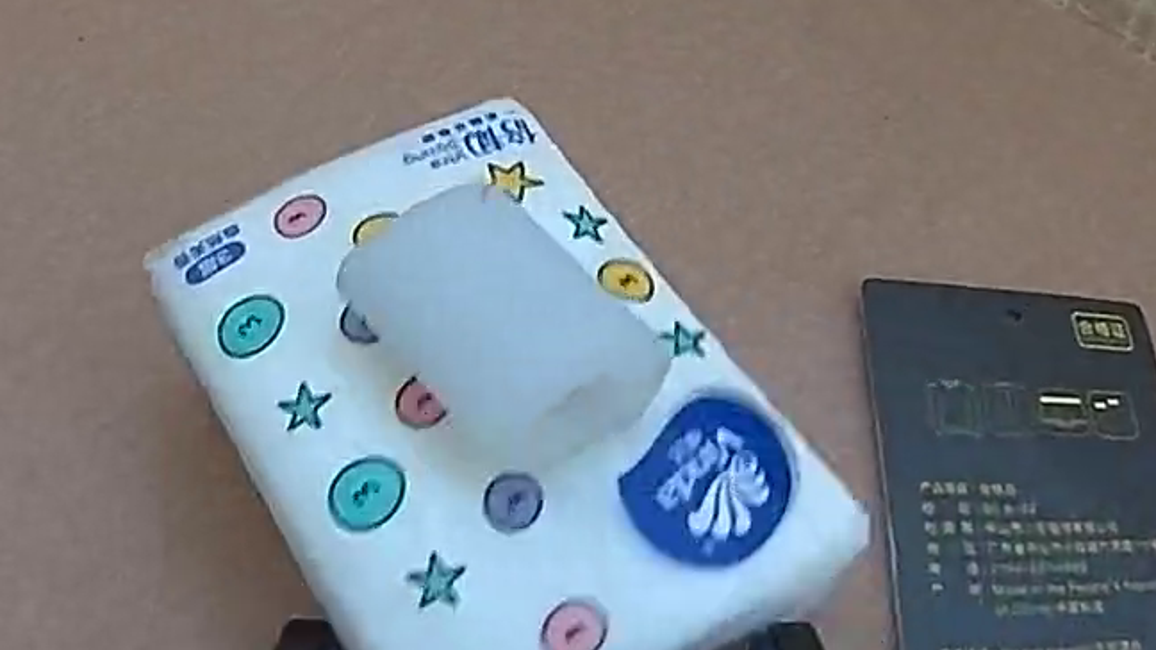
If the soft tissue pack stays put and the black card at (1058, 595) is nudged so they touch, which way is the black card at (1058, 595) nudged, left or right, as the camera sees it? Answer: left
Coming at the soft tissue pack from the same side as the black card at (1058, 595): is that the right or left in the camera image? Answer: right
